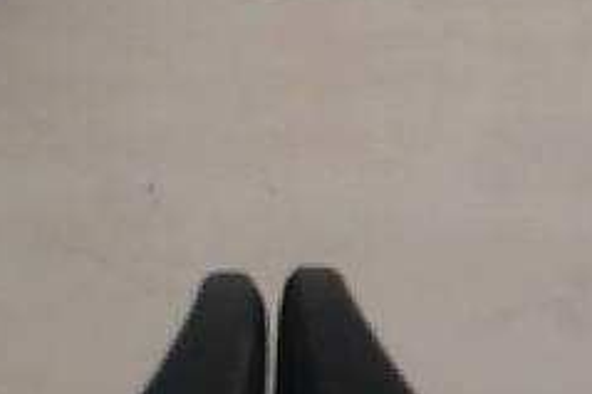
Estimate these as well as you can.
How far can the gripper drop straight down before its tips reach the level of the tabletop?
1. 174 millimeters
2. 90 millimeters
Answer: 1
